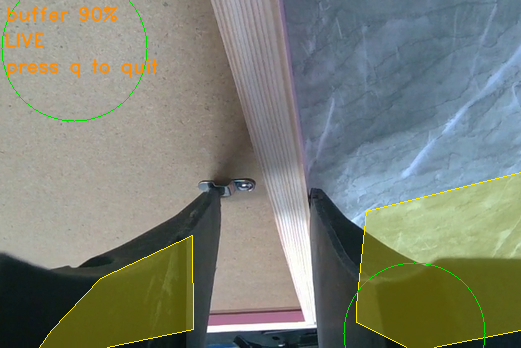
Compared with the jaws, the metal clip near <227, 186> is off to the left.
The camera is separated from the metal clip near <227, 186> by 15 cm.
